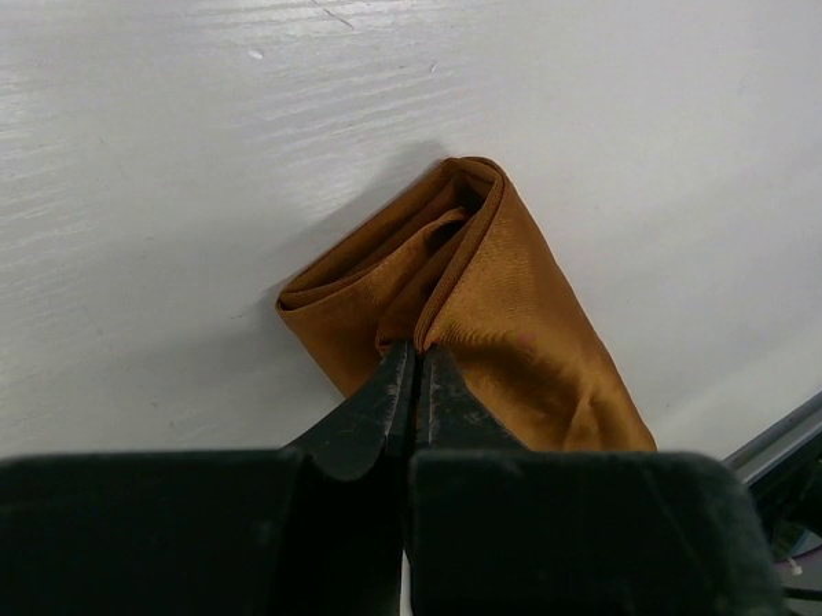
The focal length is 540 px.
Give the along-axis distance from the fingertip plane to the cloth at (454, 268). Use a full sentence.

Looking down the gripper's axis, the fingertips are behind the cloth at (454, 268) by 1.9 centimeters.

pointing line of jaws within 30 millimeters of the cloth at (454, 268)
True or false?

true

